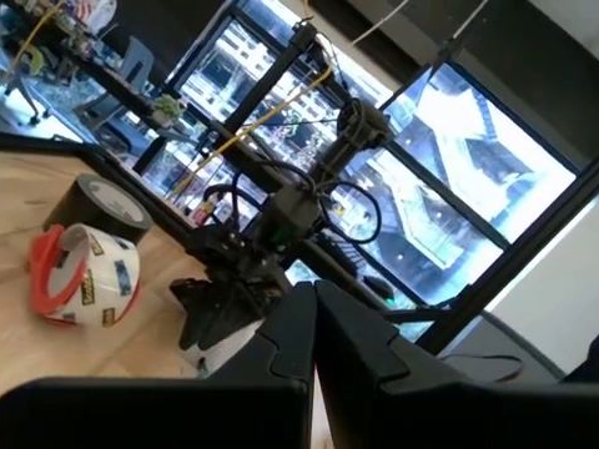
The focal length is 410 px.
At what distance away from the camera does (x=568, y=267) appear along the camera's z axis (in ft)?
9.765

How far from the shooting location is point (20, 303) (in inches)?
13.33

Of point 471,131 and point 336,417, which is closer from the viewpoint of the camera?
point 336,417

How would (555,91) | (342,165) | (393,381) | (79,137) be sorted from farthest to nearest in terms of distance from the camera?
1. (555,91)
2. (79,137)
3. (342,165)
4. (393,381)

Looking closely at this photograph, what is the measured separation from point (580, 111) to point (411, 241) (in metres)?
1.724

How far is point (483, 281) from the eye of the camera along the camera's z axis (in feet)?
2.526

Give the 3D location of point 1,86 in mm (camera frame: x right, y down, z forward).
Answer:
(-2452, -1138, 3119)

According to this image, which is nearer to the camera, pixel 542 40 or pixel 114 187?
pixel 114 187

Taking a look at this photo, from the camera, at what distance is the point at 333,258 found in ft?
3.840

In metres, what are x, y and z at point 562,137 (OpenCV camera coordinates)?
(2.185, -0.723, 3.541)

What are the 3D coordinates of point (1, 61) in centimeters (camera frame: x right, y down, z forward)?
(-248.7, -136.3, 316.4)

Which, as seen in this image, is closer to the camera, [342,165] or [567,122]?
[342,165]

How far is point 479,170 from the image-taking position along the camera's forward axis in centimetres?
367.2

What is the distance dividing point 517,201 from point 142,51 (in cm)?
336.2

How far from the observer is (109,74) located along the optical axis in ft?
6.686

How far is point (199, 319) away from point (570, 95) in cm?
402.3

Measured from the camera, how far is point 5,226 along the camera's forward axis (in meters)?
0.410

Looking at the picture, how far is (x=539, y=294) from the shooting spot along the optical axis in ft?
9.811

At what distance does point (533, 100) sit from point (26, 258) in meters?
3.982

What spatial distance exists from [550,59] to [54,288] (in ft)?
13.560

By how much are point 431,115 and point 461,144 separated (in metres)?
0.363

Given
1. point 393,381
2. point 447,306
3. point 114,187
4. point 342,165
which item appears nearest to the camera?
point 393,381

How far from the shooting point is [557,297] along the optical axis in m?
2.969
